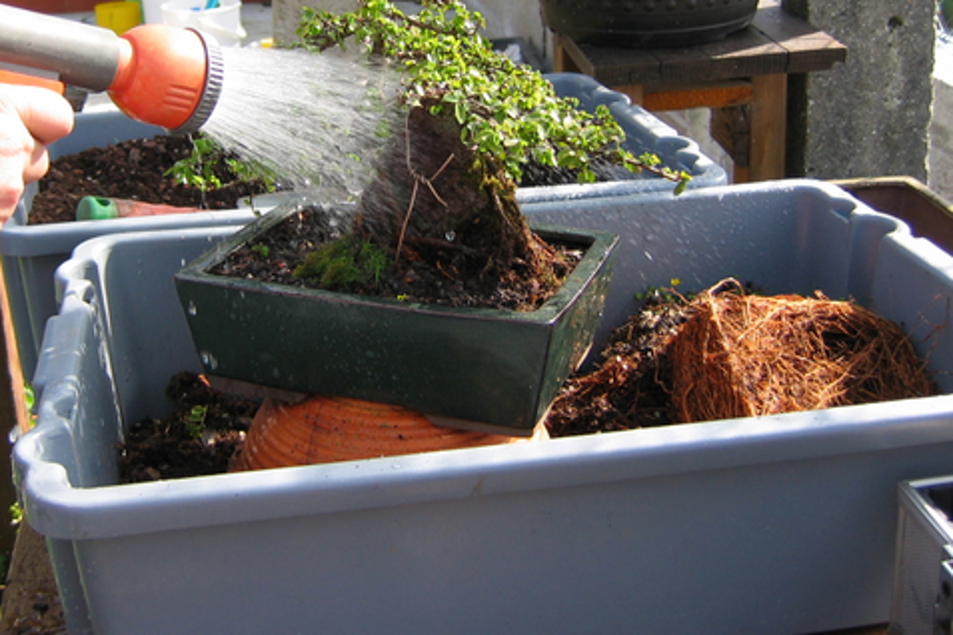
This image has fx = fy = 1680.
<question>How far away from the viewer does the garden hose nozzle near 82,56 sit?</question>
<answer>102.3 centimetres</answer>
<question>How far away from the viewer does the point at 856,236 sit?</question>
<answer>120.3 centimetres</answer>
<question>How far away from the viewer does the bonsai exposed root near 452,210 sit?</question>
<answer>109.9 centimetres</answer>
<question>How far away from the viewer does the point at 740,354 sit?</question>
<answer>111.3 centimetres</answer>
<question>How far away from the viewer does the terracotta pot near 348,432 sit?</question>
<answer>107.8 centimetres</answer>
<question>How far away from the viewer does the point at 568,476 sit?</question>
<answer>93.6 centimetres</answer>
